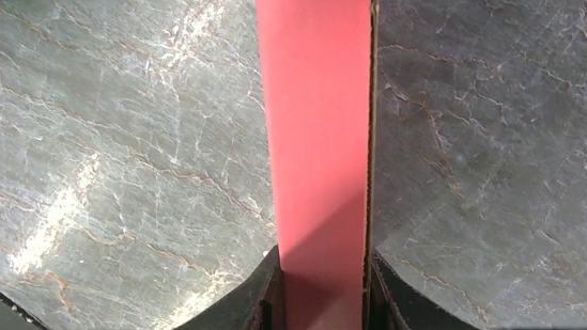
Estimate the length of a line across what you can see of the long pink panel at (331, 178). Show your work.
Actual size ~ 2.4 cm
Edge pixels: (272, 178), (368, 178)
Apparent size = 368 - 272 = 96 px
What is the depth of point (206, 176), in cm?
19.9
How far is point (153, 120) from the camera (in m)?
0.190
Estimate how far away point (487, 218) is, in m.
0.189
